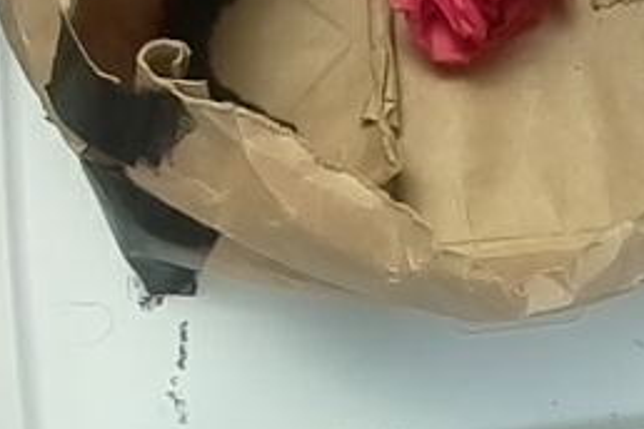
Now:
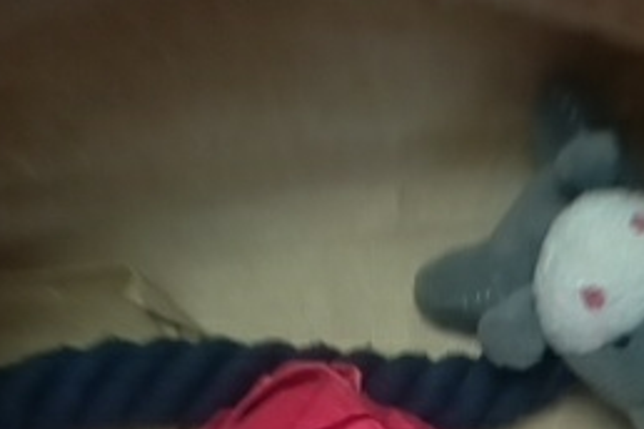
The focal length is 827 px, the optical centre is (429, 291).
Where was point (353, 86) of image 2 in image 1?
out of view
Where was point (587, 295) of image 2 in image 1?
out of view
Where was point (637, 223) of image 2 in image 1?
out of view
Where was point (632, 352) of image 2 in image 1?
out of view
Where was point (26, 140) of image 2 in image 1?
out of view
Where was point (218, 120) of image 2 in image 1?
out of view
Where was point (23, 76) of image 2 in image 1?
out of view
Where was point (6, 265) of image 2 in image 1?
out of view
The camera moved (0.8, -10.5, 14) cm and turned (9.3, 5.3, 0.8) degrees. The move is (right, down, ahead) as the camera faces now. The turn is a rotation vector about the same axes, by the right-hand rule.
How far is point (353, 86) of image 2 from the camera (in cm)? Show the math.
Same point in image 1: out of view, so can't triangulate
Depth by eye ≈ 17.9 cm
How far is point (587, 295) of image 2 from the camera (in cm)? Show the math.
Same point in image 1: out of view, so can't triangulate
Depth by eye ≈ 14.6 cm
